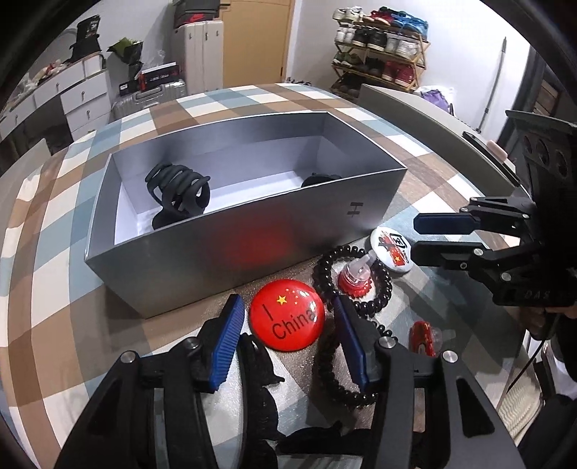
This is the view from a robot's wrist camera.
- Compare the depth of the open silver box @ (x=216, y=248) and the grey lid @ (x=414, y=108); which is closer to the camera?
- Looks like the open silver box.
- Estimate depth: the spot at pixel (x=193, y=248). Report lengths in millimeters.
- I'd say 90 mm.
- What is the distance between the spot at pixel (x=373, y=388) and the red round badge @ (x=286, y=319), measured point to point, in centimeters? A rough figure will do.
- Roughly 6 cm in a straight line.
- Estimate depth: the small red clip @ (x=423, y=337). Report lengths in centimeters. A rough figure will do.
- That's 11 cm.
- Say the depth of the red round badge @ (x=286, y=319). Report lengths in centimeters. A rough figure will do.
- It's about 12 cm away.
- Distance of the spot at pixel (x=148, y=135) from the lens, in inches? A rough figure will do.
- Depth: 10 in.
